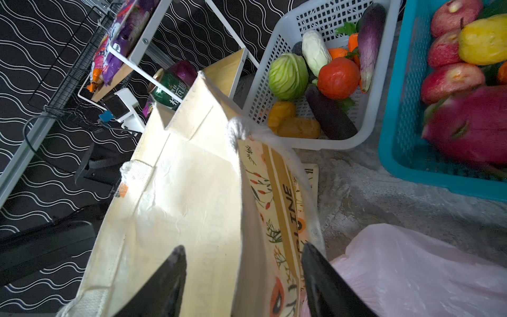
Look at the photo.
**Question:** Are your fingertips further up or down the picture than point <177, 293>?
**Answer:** Up

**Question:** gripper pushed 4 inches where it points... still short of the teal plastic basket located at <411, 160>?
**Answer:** Yes

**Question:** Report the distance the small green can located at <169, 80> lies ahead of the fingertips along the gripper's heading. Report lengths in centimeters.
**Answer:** 29.5 centimeters

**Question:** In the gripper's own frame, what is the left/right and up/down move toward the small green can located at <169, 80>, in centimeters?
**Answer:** 13.6 centimeters left and 5.2 centimeters up

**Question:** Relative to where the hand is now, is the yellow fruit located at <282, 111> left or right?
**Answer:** Right

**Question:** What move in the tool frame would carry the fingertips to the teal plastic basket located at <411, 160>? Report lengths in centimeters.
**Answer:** 25.6 centimeters right, 4.1 centimeters down and 17.1 centimeters forward

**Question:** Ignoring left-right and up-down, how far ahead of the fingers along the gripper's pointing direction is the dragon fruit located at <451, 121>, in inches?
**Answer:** 5.4 inches

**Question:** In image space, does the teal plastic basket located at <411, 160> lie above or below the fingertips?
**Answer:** Above

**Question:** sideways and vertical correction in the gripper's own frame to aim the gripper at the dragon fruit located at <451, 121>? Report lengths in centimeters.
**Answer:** 24.6 centimeters right and 2.6 centimeters up

